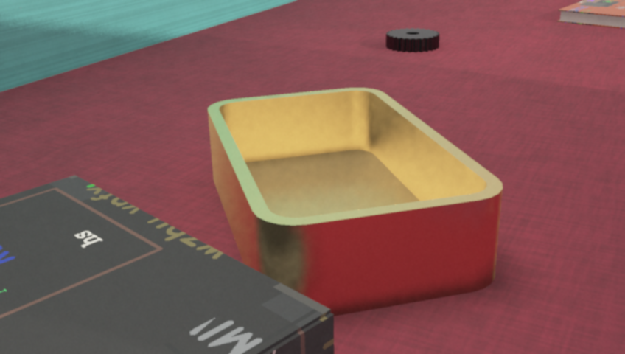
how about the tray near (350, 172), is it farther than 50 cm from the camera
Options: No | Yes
No
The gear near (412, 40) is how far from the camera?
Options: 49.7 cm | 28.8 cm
49.7 cm
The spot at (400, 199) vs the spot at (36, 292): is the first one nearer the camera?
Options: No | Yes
No
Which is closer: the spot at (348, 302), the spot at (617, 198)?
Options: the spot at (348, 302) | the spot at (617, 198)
the spot at (348, 302)
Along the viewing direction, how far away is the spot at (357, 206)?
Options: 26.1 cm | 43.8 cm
26.1 cm
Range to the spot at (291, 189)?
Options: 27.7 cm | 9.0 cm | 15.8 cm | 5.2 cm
27.7 cm
